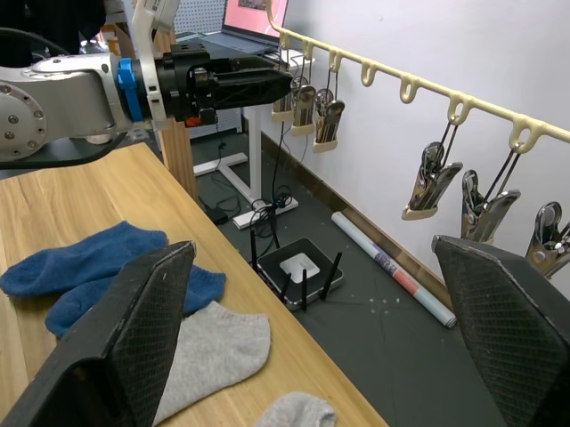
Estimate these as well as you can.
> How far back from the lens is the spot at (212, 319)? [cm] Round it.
38 cm.
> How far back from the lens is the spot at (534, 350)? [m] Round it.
0.06 m.
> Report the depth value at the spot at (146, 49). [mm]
265 mm.
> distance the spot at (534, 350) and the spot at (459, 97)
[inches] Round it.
9 in.
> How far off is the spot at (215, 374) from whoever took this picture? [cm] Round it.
33 cm.
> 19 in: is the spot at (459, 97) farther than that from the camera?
No.
